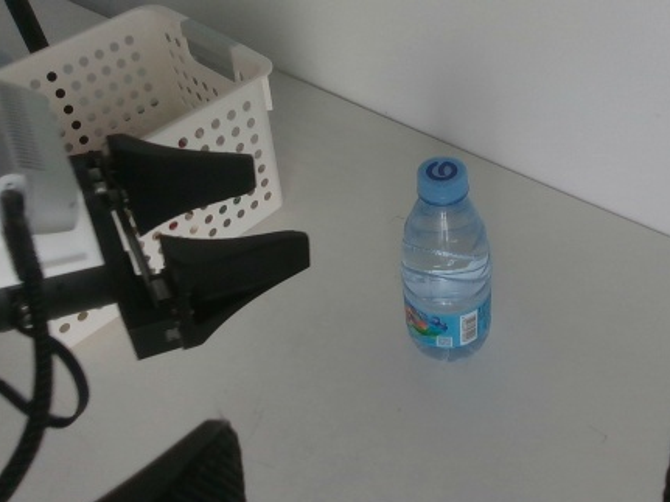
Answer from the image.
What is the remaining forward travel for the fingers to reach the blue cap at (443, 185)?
about 32.9 cm
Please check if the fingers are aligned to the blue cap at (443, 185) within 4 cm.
yes
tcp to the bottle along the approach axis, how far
about 34.1 cm
